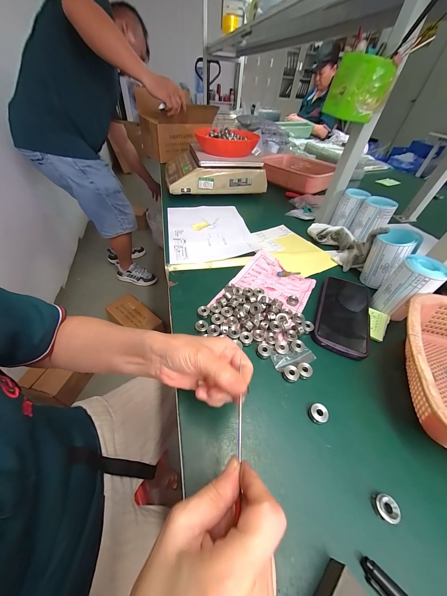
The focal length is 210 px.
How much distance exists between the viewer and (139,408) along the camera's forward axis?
0.45 metres

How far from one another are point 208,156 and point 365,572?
2.817 feet

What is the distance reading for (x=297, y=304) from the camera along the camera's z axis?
37.3cm

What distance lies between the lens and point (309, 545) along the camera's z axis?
0.18 metres

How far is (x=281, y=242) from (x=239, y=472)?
0.49 m

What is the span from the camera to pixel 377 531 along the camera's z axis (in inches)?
7.34

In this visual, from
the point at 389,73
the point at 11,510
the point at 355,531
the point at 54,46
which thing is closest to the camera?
the point at 11,510

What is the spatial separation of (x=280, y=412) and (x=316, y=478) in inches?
2.58

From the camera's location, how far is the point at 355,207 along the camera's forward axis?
1.677ft

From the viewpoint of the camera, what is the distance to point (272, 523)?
0.11 meters

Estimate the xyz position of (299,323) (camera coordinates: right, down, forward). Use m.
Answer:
(0.123, 0.041, 0.339)

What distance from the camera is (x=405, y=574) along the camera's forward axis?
0.553ft

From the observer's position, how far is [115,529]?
31.0cm

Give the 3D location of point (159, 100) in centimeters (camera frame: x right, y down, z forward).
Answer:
(-21.6, -66.6, 70.4)

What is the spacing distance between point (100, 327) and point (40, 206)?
166.9 cm

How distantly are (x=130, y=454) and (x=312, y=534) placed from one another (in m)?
0.35

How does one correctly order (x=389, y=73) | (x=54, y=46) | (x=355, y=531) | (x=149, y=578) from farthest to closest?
(x=54, y=46), (x=389, y=73), (x=355, y=531), (x=149, y=578)

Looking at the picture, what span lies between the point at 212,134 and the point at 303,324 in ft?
2.26

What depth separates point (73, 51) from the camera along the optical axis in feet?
2.10

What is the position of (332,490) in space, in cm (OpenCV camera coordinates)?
(10.8, 19.0, 20.6)

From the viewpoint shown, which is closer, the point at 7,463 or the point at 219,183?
the point at 7,463

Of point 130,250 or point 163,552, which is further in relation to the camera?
point 130,250
